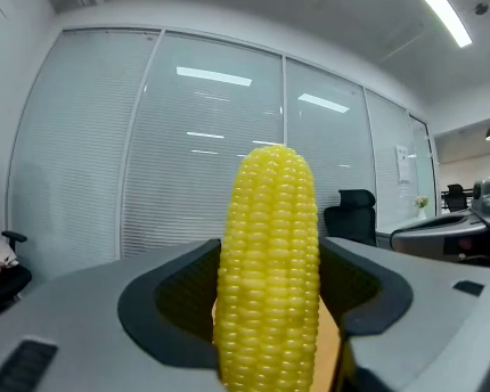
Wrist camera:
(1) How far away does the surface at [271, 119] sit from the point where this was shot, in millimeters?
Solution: 1184 mm
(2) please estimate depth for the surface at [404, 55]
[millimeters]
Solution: 1432 mm
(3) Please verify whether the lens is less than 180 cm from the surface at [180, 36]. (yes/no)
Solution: yes
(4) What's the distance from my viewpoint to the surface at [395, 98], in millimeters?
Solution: 1625 mm
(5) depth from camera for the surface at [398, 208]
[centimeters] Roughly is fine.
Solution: 155 cm
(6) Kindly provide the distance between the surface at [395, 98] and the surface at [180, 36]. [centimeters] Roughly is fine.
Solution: 280 cm
